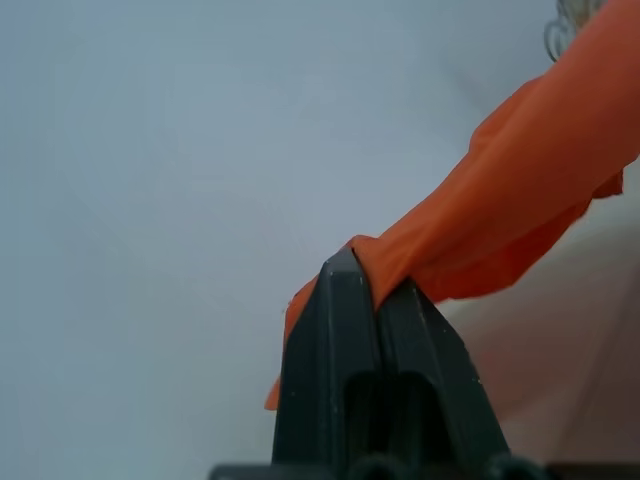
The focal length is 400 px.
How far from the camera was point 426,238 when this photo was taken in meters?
0.07

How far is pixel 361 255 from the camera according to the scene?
0.259 ft

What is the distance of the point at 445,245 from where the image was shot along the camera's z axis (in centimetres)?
7.5

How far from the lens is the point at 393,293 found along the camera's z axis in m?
0.07

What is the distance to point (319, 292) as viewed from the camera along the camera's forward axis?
72 millimetres

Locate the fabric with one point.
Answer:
[520, 180]

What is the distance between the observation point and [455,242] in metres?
0.08
